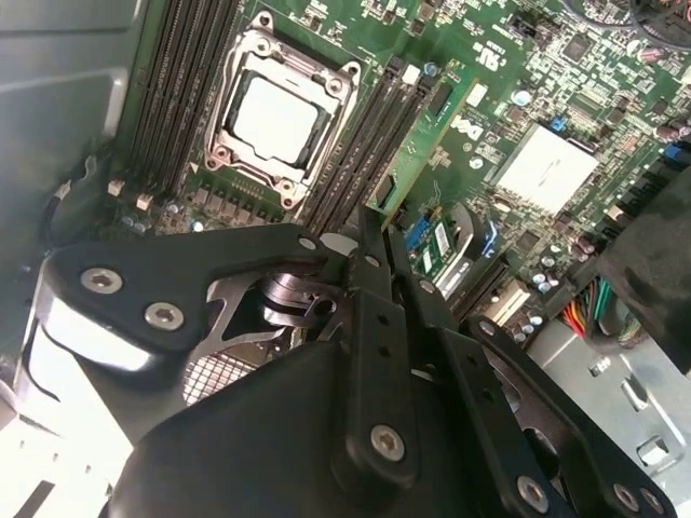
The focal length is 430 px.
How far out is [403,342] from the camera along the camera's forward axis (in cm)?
9.2

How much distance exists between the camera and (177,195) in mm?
295

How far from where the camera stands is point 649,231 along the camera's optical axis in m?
0.233

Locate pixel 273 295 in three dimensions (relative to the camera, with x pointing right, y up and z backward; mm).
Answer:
(-19, -10, -114)

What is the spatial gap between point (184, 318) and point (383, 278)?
0.197 ft

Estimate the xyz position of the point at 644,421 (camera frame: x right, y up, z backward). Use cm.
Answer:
(15.4, -8.5, -21.7)

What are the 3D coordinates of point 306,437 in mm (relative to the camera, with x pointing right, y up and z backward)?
(-6, -30, -69)

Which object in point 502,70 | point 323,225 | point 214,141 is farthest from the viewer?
point 323,225

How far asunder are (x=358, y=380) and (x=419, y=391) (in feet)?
0.075

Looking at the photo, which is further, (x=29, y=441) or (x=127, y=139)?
(x=29, y=441)

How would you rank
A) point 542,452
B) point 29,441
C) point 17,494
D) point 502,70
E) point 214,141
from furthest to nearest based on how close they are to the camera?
point 17,494 > point 29,441 > point 214,141 > point 502,70 > point 542,452

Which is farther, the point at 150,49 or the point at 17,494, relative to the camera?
the point at 17,494

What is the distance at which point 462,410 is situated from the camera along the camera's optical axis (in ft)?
0.269

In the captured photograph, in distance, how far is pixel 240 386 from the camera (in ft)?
0.242

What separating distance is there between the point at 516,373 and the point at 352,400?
59 millimetres

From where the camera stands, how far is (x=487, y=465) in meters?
0.070

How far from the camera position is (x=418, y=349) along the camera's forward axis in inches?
4.32

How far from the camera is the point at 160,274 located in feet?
0.269

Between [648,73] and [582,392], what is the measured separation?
7.38 inches

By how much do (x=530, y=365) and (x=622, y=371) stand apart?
0.171 metres

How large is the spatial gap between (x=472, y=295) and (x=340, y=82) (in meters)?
0.170

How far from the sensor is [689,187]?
0.222 metres

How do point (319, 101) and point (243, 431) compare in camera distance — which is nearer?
point (243, 431)
